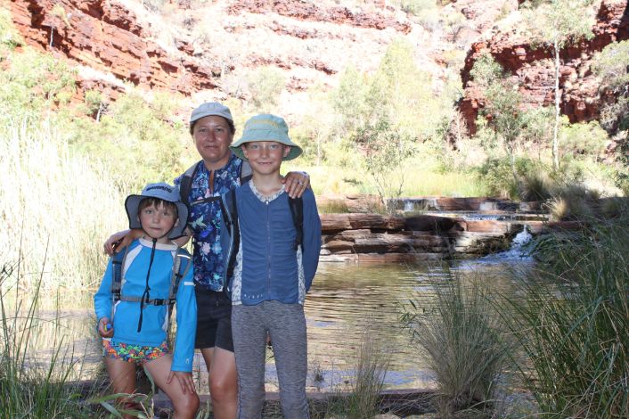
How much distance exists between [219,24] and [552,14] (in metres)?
52.1

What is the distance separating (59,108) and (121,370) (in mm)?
22106

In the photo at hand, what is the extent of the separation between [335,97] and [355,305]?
142 feet

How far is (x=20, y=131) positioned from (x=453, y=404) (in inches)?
276

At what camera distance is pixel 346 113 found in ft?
156

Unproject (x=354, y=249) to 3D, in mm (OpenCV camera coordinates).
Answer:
(834, 834, 12453)

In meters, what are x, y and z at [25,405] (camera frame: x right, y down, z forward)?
(-0.95, 0.64, 1.95)

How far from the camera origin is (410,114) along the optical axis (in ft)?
138

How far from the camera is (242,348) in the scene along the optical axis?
2.31 m

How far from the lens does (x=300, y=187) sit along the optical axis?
237 centimetres

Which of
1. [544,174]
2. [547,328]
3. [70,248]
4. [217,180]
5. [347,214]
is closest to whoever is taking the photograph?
[547,328]

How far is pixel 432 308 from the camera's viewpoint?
3.45 metres

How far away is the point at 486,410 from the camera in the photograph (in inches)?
106

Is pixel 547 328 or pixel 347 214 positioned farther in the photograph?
pixel 347 214

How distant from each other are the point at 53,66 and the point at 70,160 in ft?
52.5

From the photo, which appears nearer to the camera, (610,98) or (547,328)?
(547,328)

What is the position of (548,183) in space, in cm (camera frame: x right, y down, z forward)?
(720, -81, 1822)

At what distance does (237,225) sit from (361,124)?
144 ft

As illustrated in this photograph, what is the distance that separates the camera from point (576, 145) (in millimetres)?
27734

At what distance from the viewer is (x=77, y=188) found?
6.52 metres

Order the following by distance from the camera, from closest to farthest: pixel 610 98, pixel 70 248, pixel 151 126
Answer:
1. pixel 70 248
2. pixel 151 126
3. pixel 610 98

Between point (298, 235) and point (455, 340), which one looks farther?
point (455, 340)

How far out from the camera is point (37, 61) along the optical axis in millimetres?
17219
